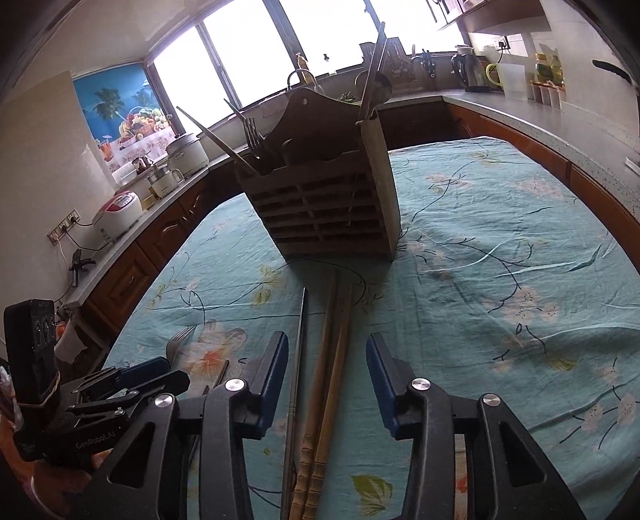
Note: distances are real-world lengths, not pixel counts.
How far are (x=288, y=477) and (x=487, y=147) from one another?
1.843ft

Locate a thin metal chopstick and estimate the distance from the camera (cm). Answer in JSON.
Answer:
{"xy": [295, 376], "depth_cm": 17.3}

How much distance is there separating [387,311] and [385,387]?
112mm

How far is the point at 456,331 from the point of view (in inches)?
6.01

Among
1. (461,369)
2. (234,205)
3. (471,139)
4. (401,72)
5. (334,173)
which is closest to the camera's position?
(461,369)

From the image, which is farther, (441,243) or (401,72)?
(401,72)

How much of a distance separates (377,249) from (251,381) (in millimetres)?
178

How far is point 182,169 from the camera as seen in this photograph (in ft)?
4.33

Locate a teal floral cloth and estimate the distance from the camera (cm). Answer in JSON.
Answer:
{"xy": [500, 240], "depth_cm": 19.2}

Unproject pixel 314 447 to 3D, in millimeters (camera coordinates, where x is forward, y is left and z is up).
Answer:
(126, 7, -108)

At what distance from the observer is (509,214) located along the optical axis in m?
0.21

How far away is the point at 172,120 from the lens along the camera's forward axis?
1588 millimetres

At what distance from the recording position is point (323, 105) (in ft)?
0.65

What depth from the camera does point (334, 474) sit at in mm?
111

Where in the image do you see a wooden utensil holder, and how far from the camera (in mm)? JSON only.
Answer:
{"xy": [328, 208], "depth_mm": 217}

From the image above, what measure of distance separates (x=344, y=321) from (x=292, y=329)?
0.156ft

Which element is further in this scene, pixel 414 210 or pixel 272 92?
pixel 272 92

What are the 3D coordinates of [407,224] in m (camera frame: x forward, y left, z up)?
(0.261, -0.093, 0.055)

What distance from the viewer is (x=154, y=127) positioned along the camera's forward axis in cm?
141.8

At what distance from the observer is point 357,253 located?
254 millimetres
